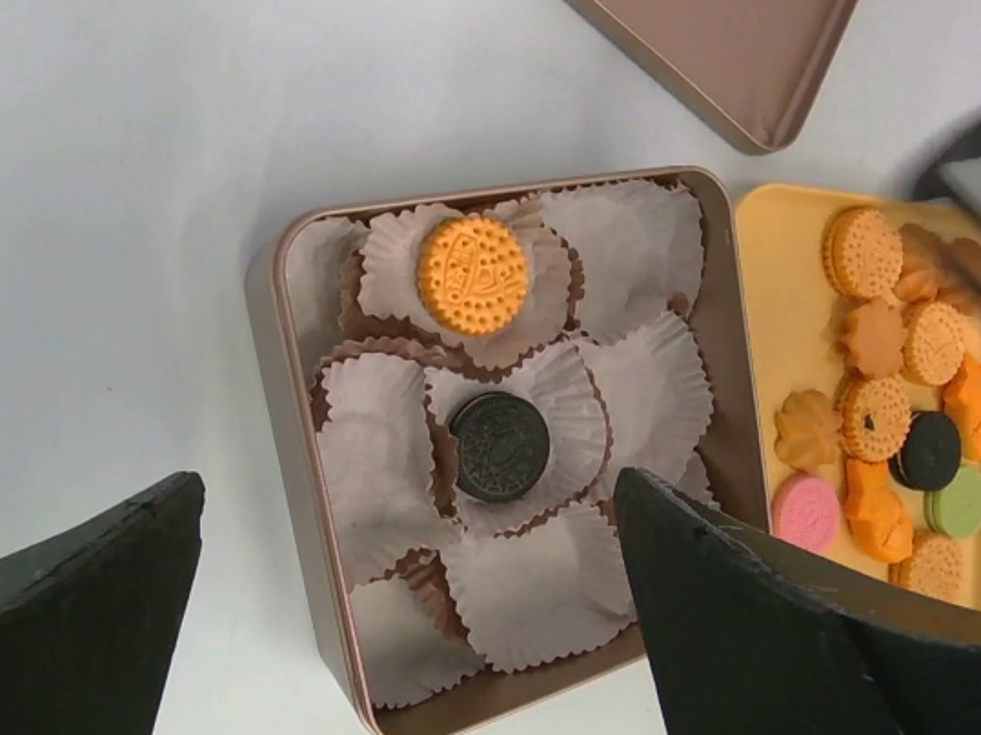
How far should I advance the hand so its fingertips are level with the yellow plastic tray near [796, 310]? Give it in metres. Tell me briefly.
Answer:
0.187 m forward.
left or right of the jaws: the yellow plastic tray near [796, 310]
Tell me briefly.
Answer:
From what I can see, right.
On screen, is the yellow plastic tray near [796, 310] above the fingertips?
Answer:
Yes.
